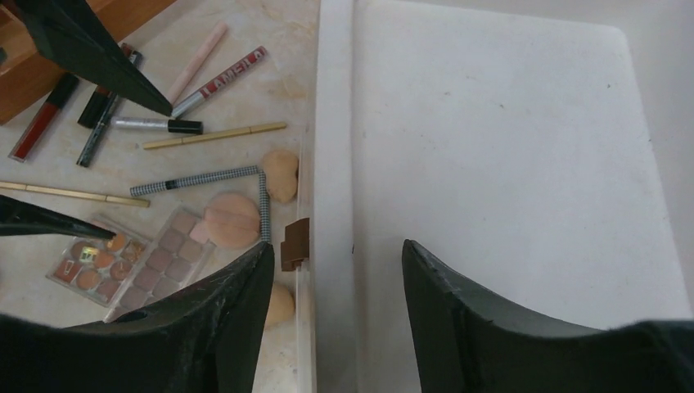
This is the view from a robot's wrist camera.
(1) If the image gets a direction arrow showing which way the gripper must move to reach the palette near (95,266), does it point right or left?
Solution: left
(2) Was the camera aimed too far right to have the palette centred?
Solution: yes
